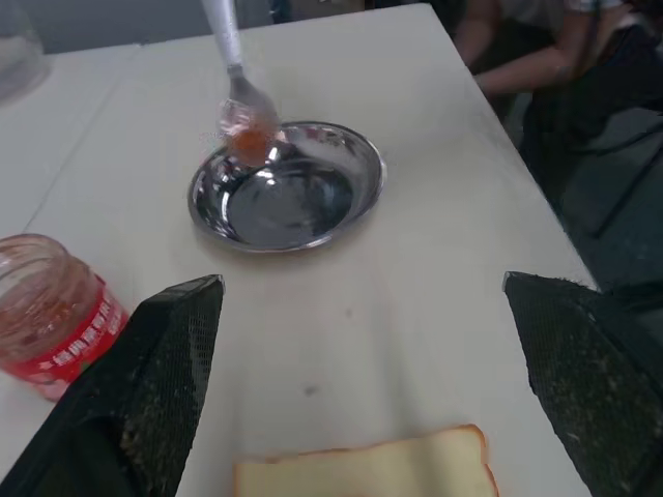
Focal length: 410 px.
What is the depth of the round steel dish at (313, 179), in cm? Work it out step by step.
True size ≈ 13.5 cm
Opposite edges: (197, 225), (378, 154)
Size in pixels = √((378 − 197)² + (225 − 154)²) = 194 px
Distance from the camera = focal length × true size ÷ size in pixels = 410 × 13.5 ÷ 194 = 28.5 cm
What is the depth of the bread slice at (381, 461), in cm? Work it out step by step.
True size ≈ 9.8 cm
Opposite edges: (266, 461), (486, 461)
Size in pixels = 486 − 266 = 220 px
Distance from the camera = focal length × true size ÷ size in pixels = 410 × 9.8 ÷ 220 = 18.3 cm
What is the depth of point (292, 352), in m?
0.228
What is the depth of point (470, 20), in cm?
87.8
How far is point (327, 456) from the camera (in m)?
0.185
